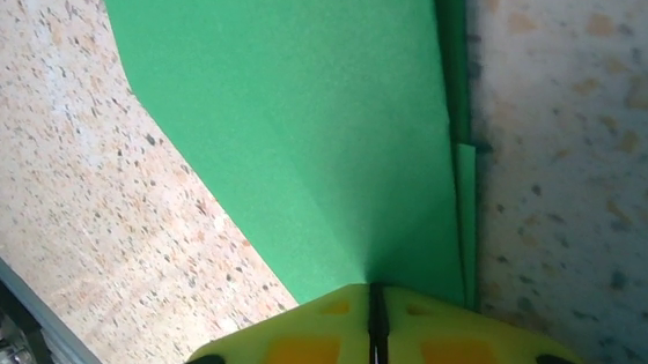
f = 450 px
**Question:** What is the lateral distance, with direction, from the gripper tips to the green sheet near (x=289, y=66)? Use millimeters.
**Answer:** Left 16mm.

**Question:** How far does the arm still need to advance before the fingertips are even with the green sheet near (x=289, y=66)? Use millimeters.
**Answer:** 9mm.

